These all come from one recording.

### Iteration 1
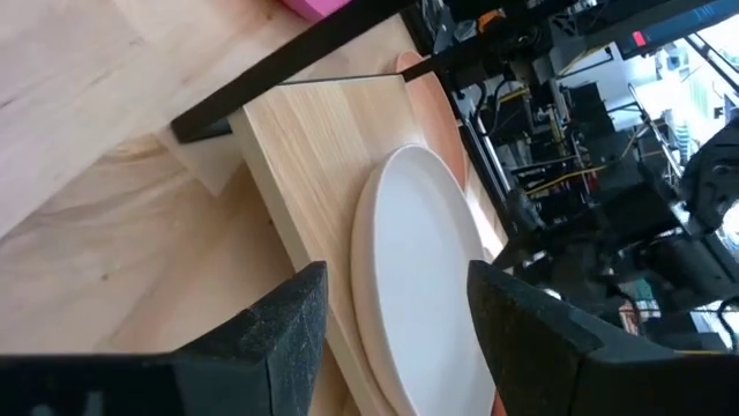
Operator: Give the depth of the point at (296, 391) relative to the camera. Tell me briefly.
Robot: Around 7.4 cm.
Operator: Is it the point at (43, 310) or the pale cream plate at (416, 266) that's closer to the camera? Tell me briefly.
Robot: The nearer one is the point at (43, 310).
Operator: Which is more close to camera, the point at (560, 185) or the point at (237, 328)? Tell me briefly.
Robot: Looks like the point at (237, 328).
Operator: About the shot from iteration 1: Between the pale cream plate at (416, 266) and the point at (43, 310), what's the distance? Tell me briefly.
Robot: Roughly 18.5 cm in a straight line.
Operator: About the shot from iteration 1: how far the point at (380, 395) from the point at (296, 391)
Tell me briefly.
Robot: It comes to 9.8 cm.

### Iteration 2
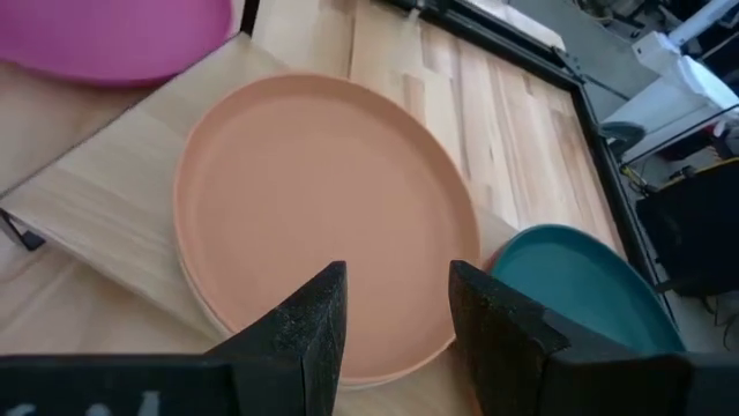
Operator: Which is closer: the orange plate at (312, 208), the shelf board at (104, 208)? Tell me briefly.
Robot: The shelf board is in front.
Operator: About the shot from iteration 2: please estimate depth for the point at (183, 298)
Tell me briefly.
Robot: Its depth is about 18.7 cm.
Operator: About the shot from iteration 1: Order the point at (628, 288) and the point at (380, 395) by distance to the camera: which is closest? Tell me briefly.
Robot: The point at (380, 395) is closest.
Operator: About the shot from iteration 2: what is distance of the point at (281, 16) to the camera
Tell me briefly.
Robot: Roughly 38.5 cm from the viewpoint.
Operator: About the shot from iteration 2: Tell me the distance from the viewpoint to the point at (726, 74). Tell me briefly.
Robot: Maybe 363.8 cm.
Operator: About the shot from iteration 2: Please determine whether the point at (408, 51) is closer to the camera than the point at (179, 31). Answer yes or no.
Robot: No
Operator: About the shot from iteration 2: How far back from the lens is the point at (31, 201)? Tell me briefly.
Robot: 17.7 cm from the camera.
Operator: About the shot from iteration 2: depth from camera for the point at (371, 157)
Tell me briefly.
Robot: Somewhere near 27.2 cm.
